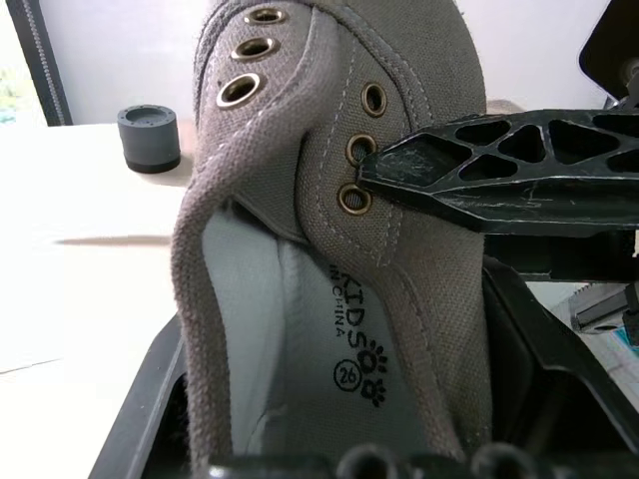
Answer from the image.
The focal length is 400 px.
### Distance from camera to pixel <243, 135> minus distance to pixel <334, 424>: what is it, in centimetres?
approximately -2.8 cm

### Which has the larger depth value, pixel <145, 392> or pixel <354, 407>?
pixel <354, 407>

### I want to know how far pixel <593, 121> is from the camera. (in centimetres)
approximately 7.7 cm

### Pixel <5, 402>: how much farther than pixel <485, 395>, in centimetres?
approximately 17.5 cm

